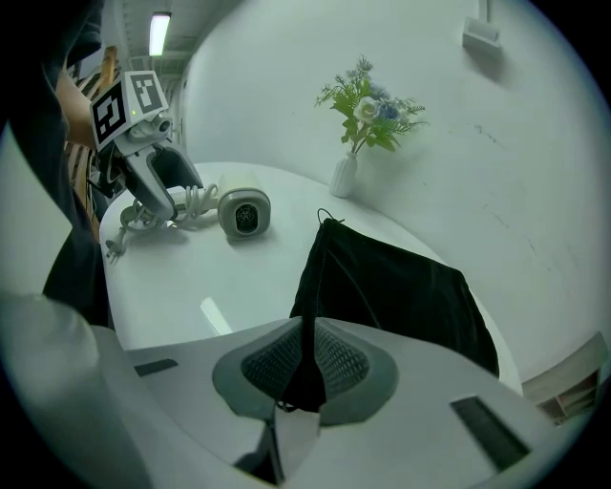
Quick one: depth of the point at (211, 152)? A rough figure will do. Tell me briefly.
Somewhere near 0.68 meters.

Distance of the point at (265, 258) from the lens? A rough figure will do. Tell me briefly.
Looks like 0.18 meters.

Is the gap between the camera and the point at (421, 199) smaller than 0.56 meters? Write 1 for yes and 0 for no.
1

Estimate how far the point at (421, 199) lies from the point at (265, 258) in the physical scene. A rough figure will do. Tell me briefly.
Estimated: 0.39 meters.

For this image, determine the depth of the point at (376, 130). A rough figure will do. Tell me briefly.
Roughly 0.23 meters.

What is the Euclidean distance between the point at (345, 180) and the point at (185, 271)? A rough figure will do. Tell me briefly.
Roughly 0.40 meters in a straight line.

